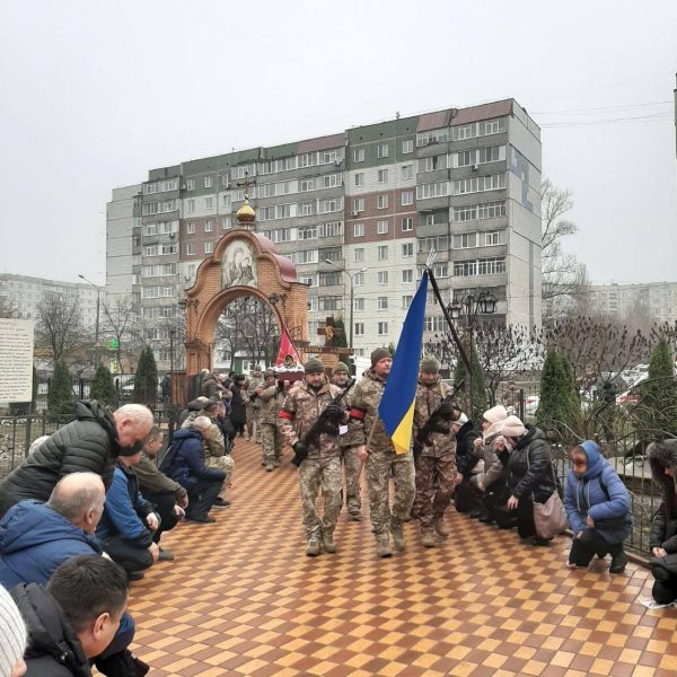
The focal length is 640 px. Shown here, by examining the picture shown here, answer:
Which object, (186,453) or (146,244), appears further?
(146,244)

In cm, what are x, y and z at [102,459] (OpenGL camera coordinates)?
(-159, -82, -428)

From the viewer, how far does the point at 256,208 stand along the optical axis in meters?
55.3

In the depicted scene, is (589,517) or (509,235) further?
(509,235)

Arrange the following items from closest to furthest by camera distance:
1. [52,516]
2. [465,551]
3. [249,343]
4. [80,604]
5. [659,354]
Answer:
[80,604], [52,516], [465,551], [659,354], [249,343]

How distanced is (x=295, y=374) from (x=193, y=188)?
50.7 meters

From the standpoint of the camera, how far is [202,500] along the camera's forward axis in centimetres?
782

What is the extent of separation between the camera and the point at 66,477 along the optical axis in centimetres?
326

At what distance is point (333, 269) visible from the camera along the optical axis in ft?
165

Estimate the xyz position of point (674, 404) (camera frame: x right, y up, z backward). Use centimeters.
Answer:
(641, -126, -1213)

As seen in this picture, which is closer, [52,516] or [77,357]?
[52,516]

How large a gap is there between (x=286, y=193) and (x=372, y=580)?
50.1 metres

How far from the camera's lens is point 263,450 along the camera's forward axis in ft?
38.9

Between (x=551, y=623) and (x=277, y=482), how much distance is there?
257 inches

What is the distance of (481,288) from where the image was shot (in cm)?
4288

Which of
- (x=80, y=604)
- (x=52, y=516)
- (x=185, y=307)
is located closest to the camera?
(x=80, y=604)

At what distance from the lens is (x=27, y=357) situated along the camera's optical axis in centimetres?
1180

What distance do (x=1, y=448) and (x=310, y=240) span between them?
139ft

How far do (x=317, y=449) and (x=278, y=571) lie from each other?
1253mm

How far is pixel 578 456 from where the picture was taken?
5.66 m

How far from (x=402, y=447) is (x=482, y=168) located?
3986cm

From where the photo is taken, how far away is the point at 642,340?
14672 millimetres

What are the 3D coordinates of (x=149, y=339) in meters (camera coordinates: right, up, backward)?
(-17.52, -0.05, -58.91)
